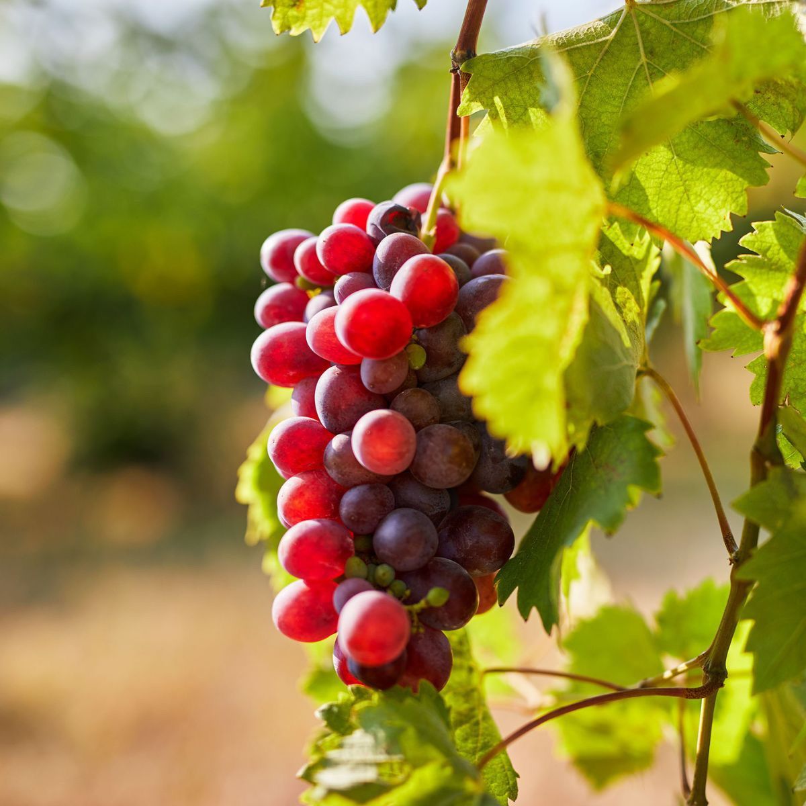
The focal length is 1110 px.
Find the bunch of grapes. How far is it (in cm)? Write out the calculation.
Location: (384, 436)
Edges: (372, 203), (400, 682)
Apparent span = √((400 - 372)² + (682 - 203)²) = 480 px
Real span ≈ 15.3 cm
Distance from the camera = focal length × real span / apparent span = 1110 × 15.3 / 480 = 35.4 cm
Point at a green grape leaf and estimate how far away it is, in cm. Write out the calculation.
Location: (539, 278)
Edges: (523, 452), (555, 65)
Apparent span = √((555 - 523)² + (452 - 65)²) = 388 px
Real span ≈ 9.4 cm
Distance from the camera = focal length × real span / apparent span = 1110 × 9.4 / 388 = 26.9 cm
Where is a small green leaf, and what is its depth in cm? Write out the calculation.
Location: (577, 508)
Edges: (518, 608), (645, 423)
Apparent span = √((645 - 518)² + (608 - 423)²) = 224 px
Real span ≈ 6.7 cm
Distance from the camera = focal length × real span / apparent span = 1110 × 6.7 / 224 = 33.2 cm
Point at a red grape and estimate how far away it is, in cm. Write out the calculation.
Location: (475, 539)
Edges: (439, 525), (511, 553)
Apparent span = √((511 - 439)² + (553 - 525)²) = 77 px
Real span ≈ 2.4 cm
Distance from the camera = focal length × real span / apparent span = 1110 × 2.4 / 77 = 34.6 cm
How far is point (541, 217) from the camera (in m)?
0.275
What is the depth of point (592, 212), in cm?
27.8
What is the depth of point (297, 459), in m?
0.366
